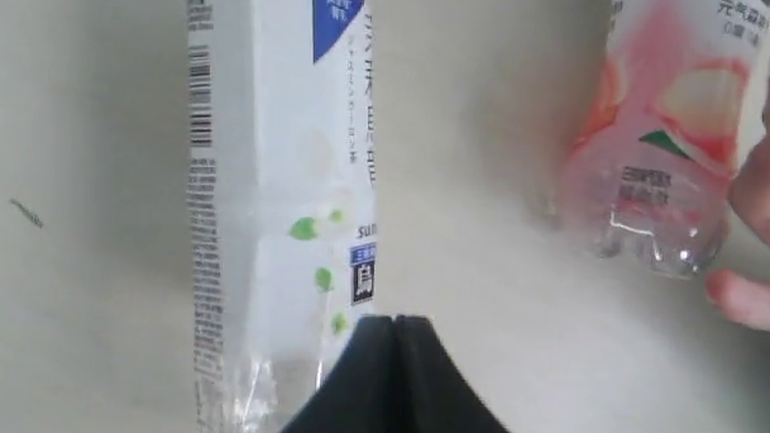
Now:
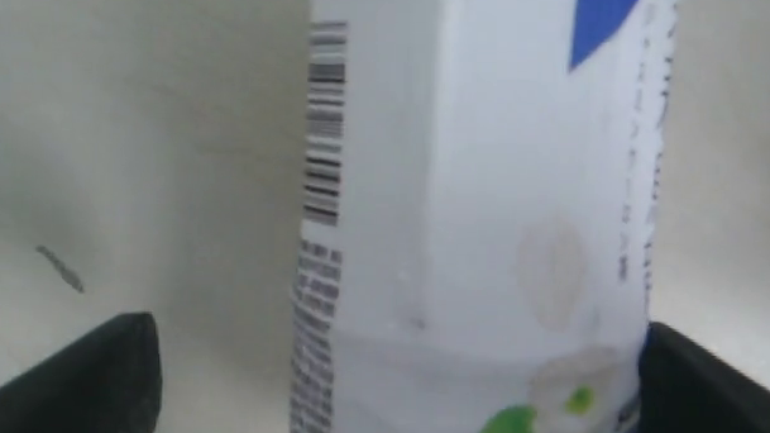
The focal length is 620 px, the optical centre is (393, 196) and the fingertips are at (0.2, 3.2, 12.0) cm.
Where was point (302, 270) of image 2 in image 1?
[193, 174]
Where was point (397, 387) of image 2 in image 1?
[248, 214]
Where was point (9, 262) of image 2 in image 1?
out of view
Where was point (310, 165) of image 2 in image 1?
[193, 118]
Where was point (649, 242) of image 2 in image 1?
[370, 150]
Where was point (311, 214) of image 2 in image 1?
[196, 144]
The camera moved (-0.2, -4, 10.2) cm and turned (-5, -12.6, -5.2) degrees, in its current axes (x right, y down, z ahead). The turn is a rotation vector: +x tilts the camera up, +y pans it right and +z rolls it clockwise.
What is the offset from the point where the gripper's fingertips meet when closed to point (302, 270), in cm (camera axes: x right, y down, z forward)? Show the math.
In image 1: (193, 174)
Lens distortion: small
Without the rotation = (193, 174) rotated by (5, 12.6, 5.2) degrees = (340, 110)
Parallax in y = 110 - 270 = -160 px
Pixels from centre = 110 - 196 = -86 px
Depth = (focal length * move down - pixels from centre * move ahead) / parallax = (620 * (-4) - (-86) * 10.2) / (-160) = (-2480 - (-877.2)) / (-160) = -1602.8 / (-160) = 10.0 cm
Right of the camera = (x - centre x) * depth / focal length = (302 - 393) * 10.0 / 620 = -1.5 cm
Down from the camera = (y - centre y) * depth / focal length = (270 - 196) * 10.0 / 620 = 1.2 cm
From the fingertips = (right, down, depth) - fingertips = (-1.5, 1.2, 10.0) - (0.2, 3.2, 12.0) = (-1.7, -2.0, -2.0) cm
Between the fingers? no
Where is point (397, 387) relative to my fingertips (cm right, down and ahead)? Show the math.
In image 1: (248, 214)
Lens distortion: small
Without the rotation = (248, 214) rotated by (5, 12.6, 5.2) degrees = (388, 153)
Parallax in y = 153 - 387 = -234 px
Pixels from centre = 153 - 196 = -43 px
Depth = (focal length * move down - pixels from centre * move ahead) / parallax = (620 * (-4) - (-43) * 10.2) / (-234) = (-2480 - (-438.6)) / (-234) = -2041.4 / (-234) = 8.7 cm
Right of the camera = (x - centre x) * depth / focal length = (397 - 393) * 8.7 / 620 = 0.1 cm
Down from the camera = (y - centre y) * depth / focal length = (387 - 196) * 8.7 / 620 = 2.7 cm
From the fingertips = (right, down, depth) - fingertips = (0.1, 2.7, 8.7) - (0.2, 3.2, 12.0) = (-0.1, -0.5, -3.3) cm
Between the fingers? maybe
